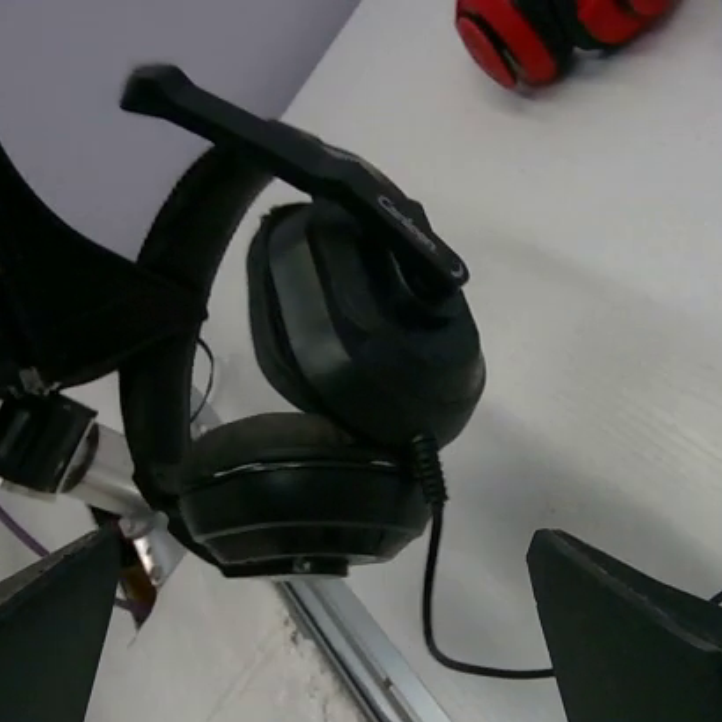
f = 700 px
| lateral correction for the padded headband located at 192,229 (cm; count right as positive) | -6 |
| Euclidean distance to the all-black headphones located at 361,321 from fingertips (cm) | 9 |
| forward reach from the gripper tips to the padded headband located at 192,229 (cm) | 19 |
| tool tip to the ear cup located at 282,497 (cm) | 8 |
